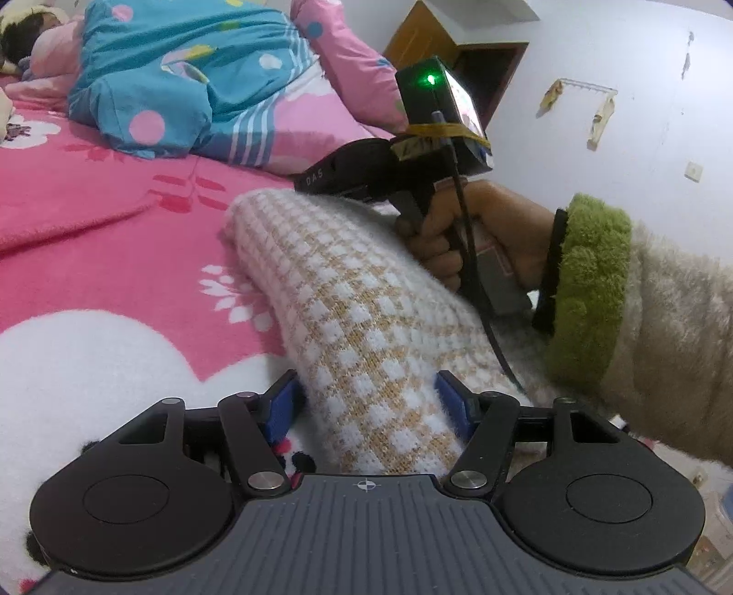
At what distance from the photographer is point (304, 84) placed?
66.4 centimetres

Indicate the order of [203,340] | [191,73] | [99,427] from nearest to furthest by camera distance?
[99,427] → [203,340] → [191,73]

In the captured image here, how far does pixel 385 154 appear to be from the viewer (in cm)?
20.7

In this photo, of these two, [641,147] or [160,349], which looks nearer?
[160,349]

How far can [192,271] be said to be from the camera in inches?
7.52

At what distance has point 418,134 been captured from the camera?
0.189 meters

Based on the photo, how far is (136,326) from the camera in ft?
0.412

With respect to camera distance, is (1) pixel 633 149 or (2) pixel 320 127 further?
(1) pixel 633 149

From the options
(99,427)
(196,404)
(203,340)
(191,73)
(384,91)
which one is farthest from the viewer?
(384,91)

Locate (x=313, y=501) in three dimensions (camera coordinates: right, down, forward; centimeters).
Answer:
(-1.0, 3.7, 5.6)

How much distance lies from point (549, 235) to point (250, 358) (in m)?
0.187

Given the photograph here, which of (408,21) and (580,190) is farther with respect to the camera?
(408,21)

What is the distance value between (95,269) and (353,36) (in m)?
0.927

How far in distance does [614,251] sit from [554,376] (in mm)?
87

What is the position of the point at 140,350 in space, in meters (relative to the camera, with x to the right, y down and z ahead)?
(-0.093, 0.020, 0.116)

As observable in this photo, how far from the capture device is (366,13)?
1.889 metres

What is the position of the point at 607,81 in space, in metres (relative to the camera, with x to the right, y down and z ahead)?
(1.336, -1.238, 1.255)

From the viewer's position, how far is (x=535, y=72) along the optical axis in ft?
5.521

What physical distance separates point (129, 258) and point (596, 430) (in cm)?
22.9

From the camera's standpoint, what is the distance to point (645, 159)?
1121mm

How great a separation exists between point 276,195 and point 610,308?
0.219 metres

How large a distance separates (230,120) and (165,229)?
401 mm

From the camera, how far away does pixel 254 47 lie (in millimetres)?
590
